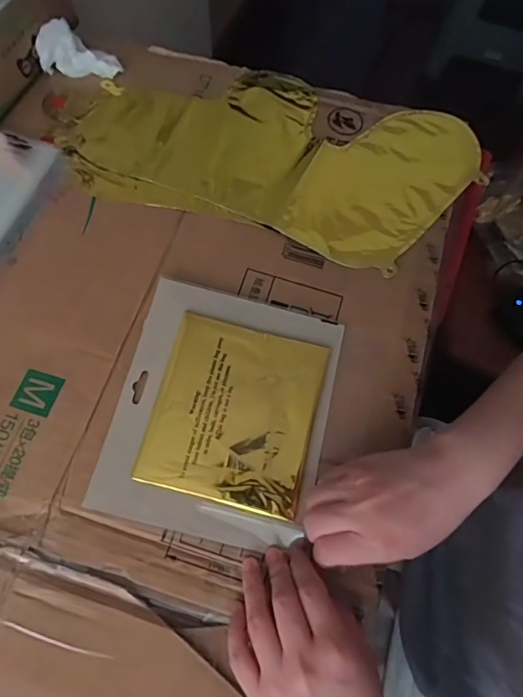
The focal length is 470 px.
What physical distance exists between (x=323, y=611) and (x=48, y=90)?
0.557 m

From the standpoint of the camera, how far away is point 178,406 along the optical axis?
0.370 metres

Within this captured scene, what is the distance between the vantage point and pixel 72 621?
0.323 m

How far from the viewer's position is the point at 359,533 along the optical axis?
1.005ft

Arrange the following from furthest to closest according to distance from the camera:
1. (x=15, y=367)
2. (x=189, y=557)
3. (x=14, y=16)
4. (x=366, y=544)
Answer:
(x=14, y=16) > (x=15, y=367) > (x=189, y=557) > (x=366, y=544)

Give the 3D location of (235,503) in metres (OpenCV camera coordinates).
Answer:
(-0.020, 0.115, 0.354)

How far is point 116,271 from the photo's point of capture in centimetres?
42.4

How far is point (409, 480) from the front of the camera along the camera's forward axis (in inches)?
12.50

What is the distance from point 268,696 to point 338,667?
46 millimetres

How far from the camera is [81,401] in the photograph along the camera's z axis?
380 millimetres

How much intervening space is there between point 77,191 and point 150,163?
0.076m

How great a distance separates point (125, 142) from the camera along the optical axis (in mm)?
478

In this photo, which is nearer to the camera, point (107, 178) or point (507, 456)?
point (507, 456)

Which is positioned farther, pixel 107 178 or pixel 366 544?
pixel 107 178

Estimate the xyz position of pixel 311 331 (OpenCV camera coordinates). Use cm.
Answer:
(4.3, -1.5, 40.9)

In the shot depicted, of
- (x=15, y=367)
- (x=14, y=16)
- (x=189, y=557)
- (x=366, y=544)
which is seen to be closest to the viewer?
(x=366, y=544)

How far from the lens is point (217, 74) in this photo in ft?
1.724

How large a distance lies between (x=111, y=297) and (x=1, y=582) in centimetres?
22.8

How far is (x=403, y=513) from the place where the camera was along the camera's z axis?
1.009ft

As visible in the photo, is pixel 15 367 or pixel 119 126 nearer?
pixel 15 367

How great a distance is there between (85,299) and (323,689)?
13.14 inches

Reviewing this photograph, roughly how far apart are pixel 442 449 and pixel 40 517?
292 mm

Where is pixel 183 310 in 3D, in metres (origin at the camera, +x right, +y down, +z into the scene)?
(-0.066, -0.032, 0.402)
